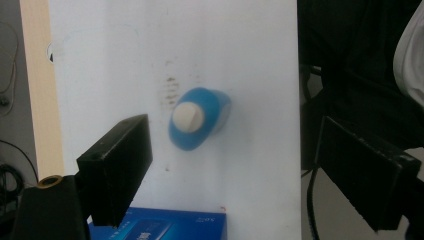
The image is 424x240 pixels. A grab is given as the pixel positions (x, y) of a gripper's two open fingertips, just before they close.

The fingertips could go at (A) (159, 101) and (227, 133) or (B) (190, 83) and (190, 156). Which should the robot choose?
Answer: A

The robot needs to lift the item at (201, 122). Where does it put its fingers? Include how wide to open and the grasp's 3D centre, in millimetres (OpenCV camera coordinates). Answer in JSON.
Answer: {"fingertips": [[166, 107], [215, 134]], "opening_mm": 67, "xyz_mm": [-26, 1, 254]}

